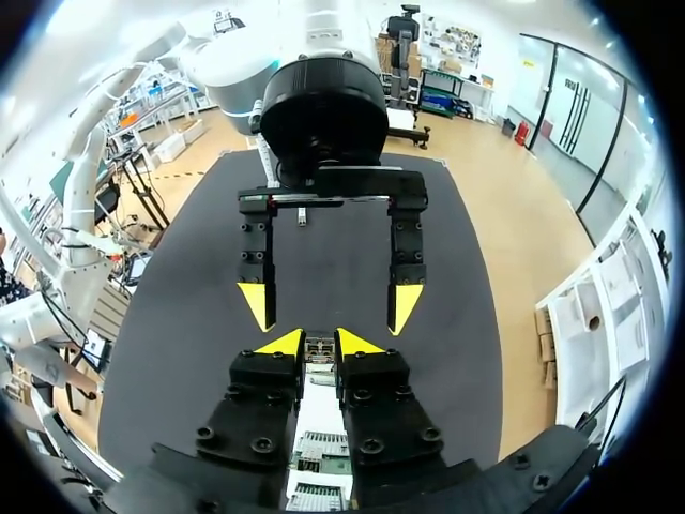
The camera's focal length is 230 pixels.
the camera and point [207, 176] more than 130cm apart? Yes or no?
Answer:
No.
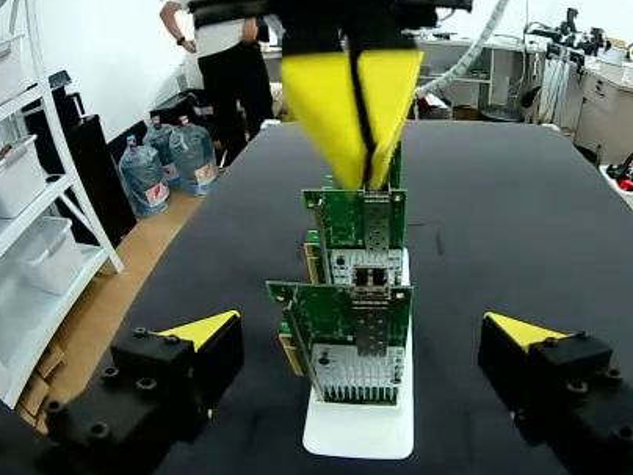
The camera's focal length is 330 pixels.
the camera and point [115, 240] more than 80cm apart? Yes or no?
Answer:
Yes.
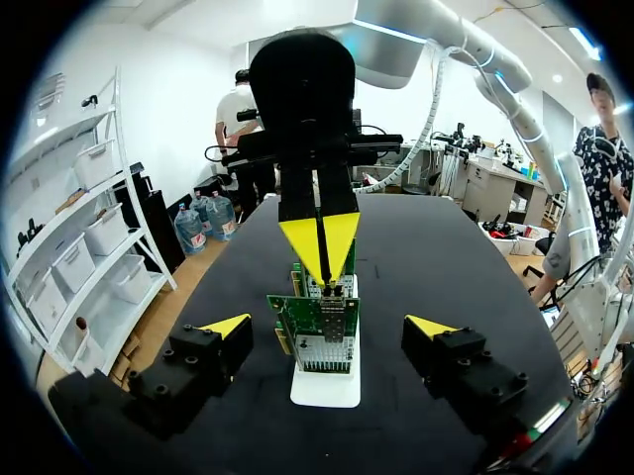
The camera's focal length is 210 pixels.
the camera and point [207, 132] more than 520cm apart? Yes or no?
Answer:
No.
